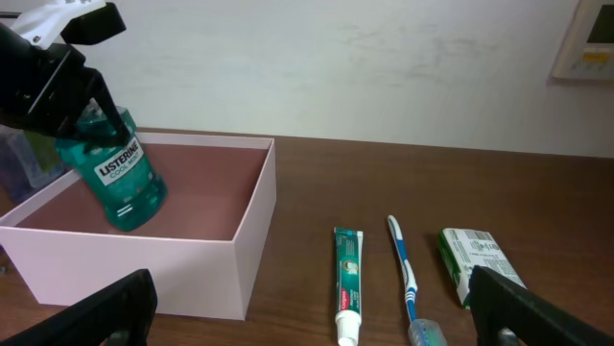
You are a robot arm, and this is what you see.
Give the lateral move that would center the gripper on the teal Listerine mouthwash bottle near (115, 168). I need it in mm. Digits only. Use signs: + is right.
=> -201
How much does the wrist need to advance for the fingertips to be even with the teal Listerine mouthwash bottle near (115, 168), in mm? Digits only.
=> 226
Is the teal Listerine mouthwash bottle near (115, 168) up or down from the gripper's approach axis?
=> down
